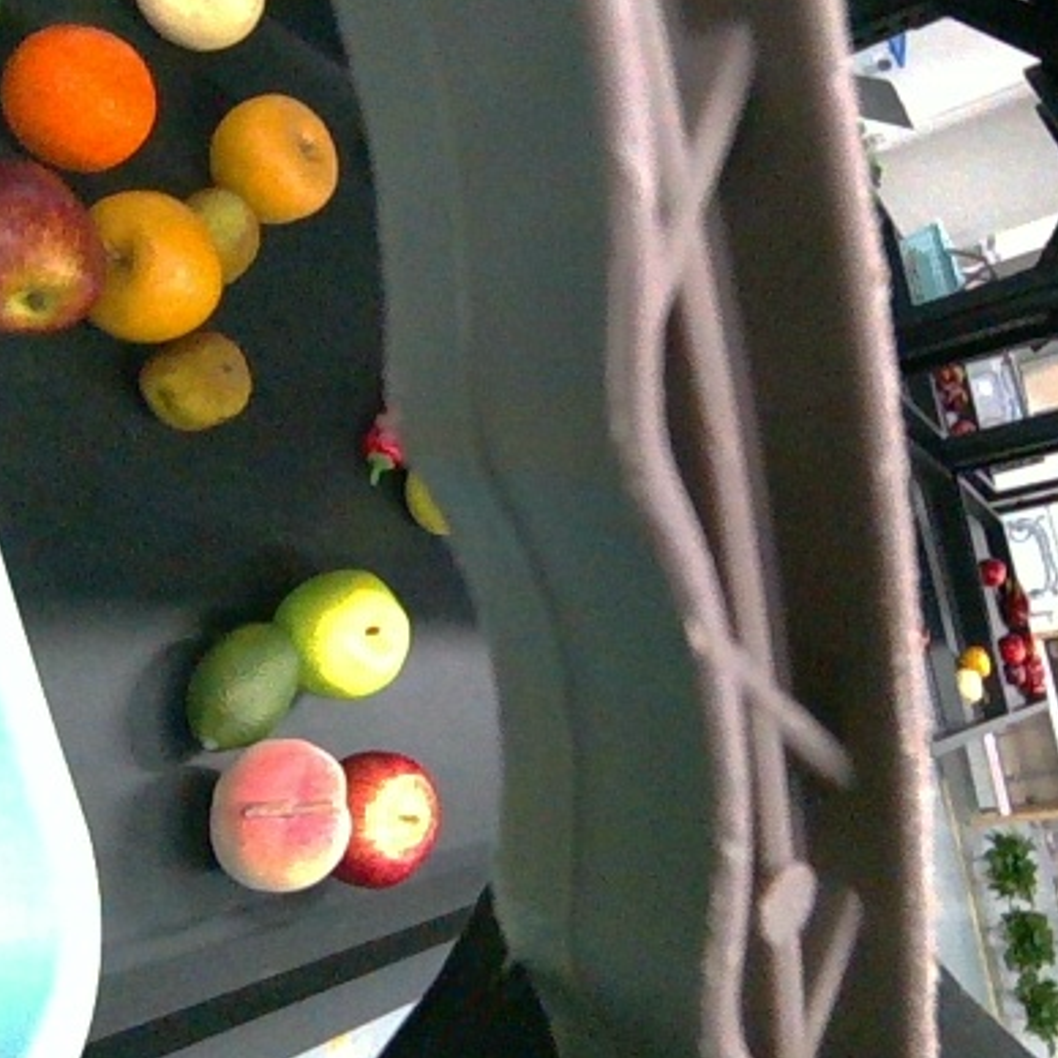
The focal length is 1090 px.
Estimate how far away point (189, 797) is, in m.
0.585
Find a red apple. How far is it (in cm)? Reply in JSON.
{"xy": [25, 257], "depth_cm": 50.5}
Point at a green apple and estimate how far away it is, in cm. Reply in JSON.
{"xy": [347, 625], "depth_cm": 64.0}
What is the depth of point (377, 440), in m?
0.792
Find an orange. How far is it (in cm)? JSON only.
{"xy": [74, 85], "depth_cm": 55.9}
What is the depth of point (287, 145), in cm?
70.5
